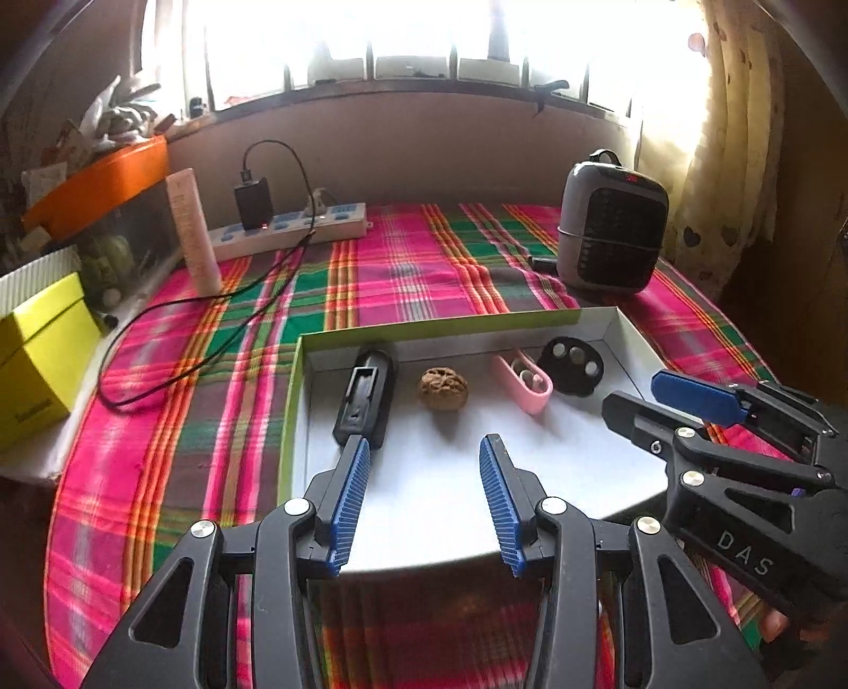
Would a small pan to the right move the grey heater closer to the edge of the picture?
No.
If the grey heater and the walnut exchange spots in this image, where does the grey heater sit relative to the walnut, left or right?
Left.
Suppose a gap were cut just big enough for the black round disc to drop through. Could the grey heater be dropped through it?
No.
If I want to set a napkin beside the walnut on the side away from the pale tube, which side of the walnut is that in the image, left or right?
Right.
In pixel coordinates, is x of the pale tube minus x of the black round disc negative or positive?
Negative.
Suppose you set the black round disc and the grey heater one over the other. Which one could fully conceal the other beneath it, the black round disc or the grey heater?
The grey heater.
